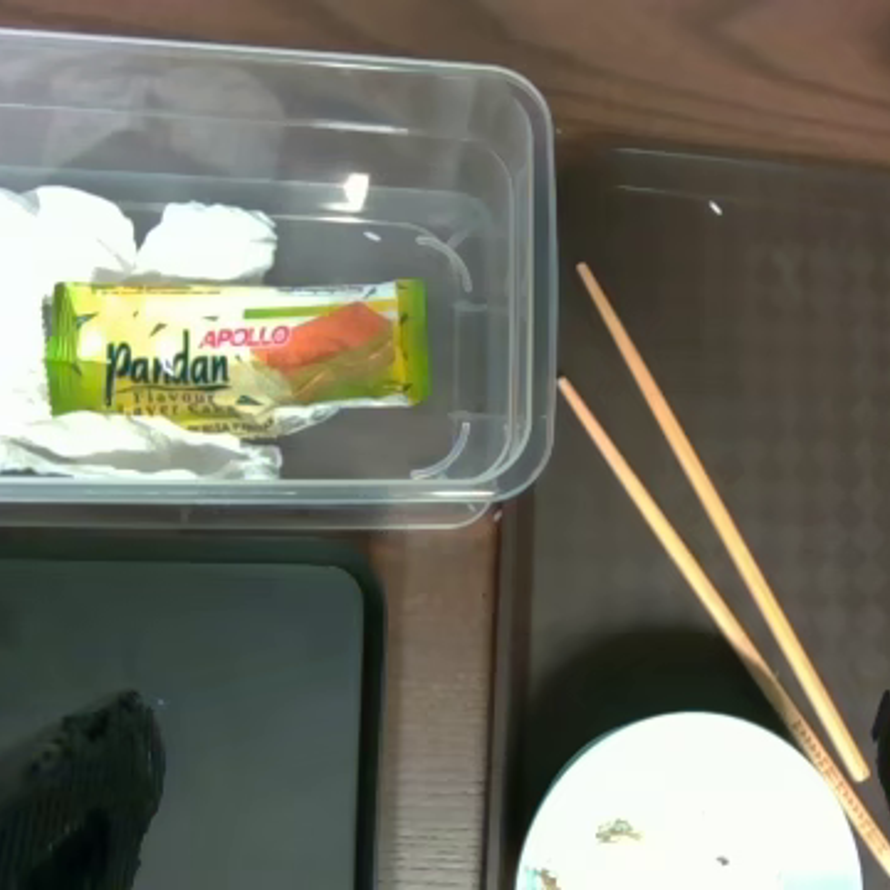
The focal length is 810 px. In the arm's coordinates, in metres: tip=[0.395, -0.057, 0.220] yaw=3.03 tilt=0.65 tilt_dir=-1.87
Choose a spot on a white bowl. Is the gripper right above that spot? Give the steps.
White bowl: at (690, 804)
Going straight down, the gripper lands at: (430, 631)
Offset right in the image ≈ 0.100 m
Offset up in the image ≈ -0.062 m
Image right, in the arm's axes = (cos(yaw), sin(yaw)) = (cos(3.03), sin(3.03)) = (-0.994, 0.111)
Image up, in the arm's axes = (-sin(yaw), cos(yaw)) = (-0.111, -0.994)
Move = offset right · image right + offset up · image up = 0.100 · (-0.994, 0.111) + (-0.062) · (-0.111, -0.994) = (-0.093, 0.073) m
New position = tip + move = (0.395, -0.057) + (-0.093, 0.073) = (0.302, 0.016) m
Length of the move = √((-0.093)² + 0.073²) = 0.118 m
Lined up (within 0.02 m)? 0.118 ≥ 0.02, so no
